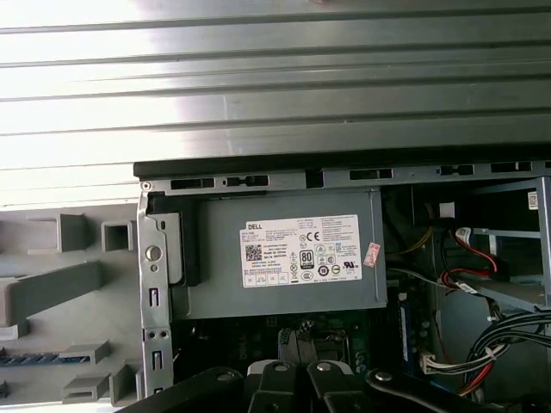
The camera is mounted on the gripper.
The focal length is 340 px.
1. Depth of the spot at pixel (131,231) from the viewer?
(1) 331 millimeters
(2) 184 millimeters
(1) 331 millimeters
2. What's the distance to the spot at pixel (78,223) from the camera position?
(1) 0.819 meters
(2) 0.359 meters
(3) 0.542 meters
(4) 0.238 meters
(2) 0.359 meters
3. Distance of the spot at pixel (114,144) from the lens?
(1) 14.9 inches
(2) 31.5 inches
(1) 14.9 inches
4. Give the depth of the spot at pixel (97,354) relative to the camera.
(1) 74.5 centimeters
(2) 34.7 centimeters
(2) 34.7 centimeters
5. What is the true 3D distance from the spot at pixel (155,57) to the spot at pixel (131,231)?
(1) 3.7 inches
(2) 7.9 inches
(2) 7.9 inches
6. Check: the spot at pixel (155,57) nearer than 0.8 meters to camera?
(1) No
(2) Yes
(2) Yes
